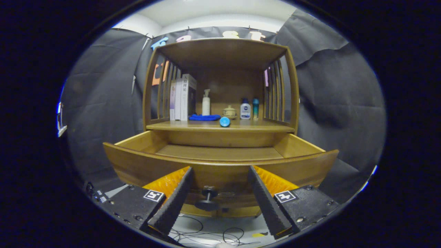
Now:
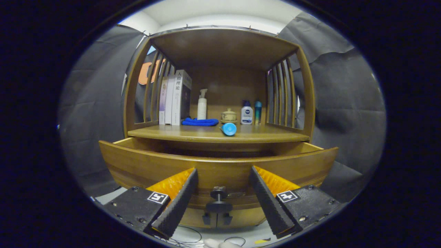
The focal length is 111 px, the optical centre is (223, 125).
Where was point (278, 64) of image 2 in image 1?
[272, 65]
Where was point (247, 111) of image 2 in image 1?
[245, 108]
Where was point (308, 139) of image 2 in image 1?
[293, 131]
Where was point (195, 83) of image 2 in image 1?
[199, 84]
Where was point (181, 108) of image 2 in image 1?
[188, 106]
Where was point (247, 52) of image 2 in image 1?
[242, 56]
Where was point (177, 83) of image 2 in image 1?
[184, 86]
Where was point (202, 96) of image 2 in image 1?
[206, 95]
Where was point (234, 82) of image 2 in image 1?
[234, 82]
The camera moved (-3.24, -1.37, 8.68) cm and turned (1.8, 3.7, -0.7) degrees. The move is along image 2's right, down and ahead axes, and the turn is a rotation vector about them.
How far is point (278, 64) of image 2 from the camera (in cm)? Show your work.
Same point in image 1: (272, 65)
Lens distortion: too large to triangulate
Estimated depth ≈ 42.8 cm
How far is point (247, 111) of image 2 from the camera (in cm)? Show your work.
Same point in image 1: (245, 108)
Lens distortion: small
Without the rotation = (245, 108) rotated by (-1.8, -3.7, 0.7) degrees = (238, 112)
Parallax in x = 238 - 247 = -9 px, too small to triangulate
Estimated depth ≈ 54.9 cm
